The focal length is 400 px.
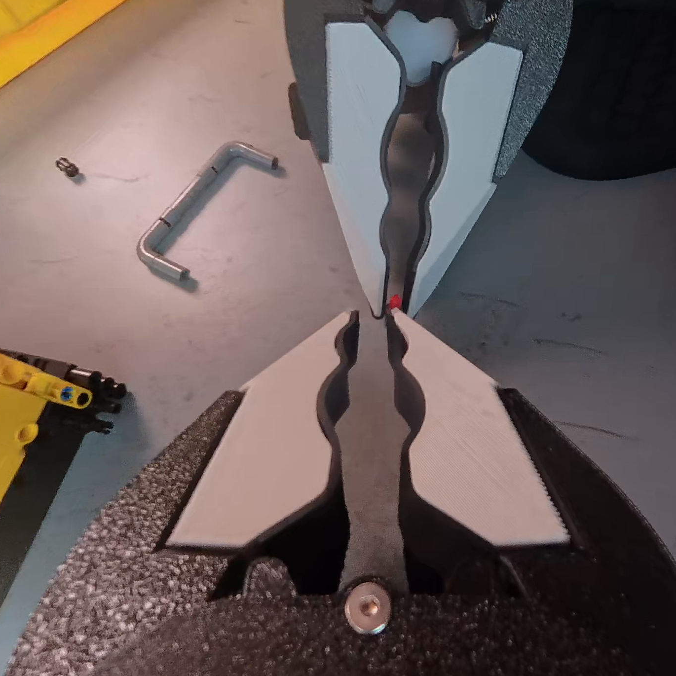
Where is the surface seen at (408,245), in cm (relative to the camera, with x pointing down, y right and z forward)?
(-4.7, 3.7, 20.2)

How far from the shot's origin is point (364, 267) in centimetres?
16.3

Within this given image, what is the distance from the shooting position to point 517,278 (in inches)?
7.42

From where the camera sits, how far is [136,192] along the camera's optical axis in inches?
9.12

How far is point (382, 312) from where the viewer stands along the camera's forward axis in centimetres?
17.3

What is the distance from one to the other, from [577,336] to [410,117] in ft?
0.515

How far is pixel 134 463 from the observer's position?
173mm

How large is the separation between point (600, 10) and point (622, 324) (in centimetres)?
19.6

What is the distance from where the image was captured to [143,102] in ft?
0.847

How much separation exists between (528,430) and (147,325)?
0.580 feet

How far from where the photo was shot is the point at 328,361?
0.107 m

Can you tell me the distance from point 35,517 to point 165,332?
0.086 metres

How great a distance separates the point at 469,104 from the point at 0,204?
0.244 metres

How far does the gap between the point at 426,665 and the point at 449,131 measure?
0.149m

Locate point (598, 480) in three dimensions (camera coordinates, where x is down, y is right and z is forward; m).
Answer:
(0.027, 0.049, 0.068)

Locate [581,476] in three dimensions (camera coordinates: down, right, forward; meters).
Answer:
(0.026, 0.046, 0.069)

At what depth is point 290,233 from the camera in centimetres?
21.2

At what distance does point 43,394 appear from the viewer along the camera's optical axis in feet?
0.487
